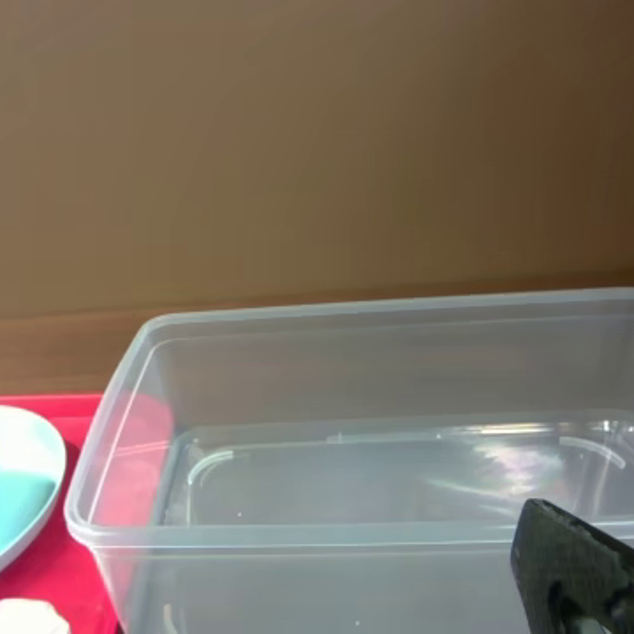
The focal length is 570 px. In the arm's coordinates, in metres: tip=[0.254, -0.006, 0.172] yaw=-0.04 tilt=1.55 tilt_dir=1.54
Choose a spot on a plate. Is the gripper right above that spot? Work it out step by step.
Plate: pixel (27, 439)
Spot straight below the gripper: below the picture
Gap right in the picture ≈ -0.165 m
Gap up in the picture ≈ 0.249 m
Picture right, in the arm's axes = (cos(yaw), sin(yaw)) = (cos(-0.04), sin(-0.04)) = (0.999, -0.040)
Picture up, in the arm's axes = (-sin(yaw), cos(yaw)) = (0.040, 0.999)
Move = gap right · picture right + gap up · picture up = -0.165 · (0.999, -0.040) + 0.249 · (0.040, 0.999) = (-0.155, 0.255) m
Goal = tip + move = (0.254, -0.006) + (-0.155, 0.255) = (0.099, 0.249) m
Distance to move = √((-0.155)² + 0.255²) = 0.298 m
Lined up (within 0.02 m)? 0.298 ≥ 0.02, so no
